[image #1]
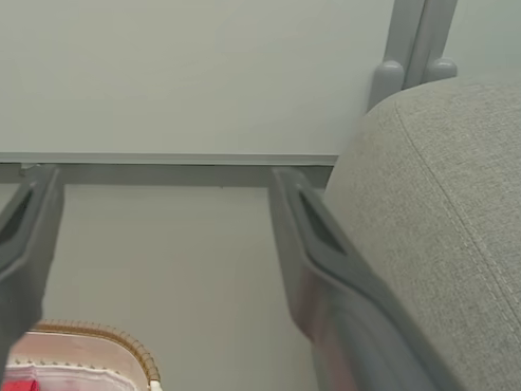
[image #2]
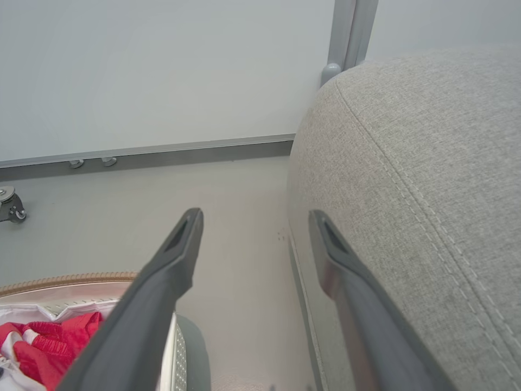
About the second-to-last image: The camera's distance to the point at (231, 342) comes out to 65.1 centimeters.
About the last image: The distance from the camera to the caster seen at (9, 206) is 55.1 centimeters.
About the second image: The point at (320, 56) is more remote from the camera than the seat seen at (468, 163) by 36.7 centimeters.
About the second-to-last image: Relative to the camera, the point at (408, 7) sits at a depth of 70.7 centimeters.
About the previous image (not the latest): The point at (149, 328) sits 65.3 centimeters from the camera.
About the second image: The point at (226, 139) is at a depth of 64.3 centimeters.
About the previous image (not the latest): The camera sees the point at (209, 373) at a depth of 61.4 centimeters.
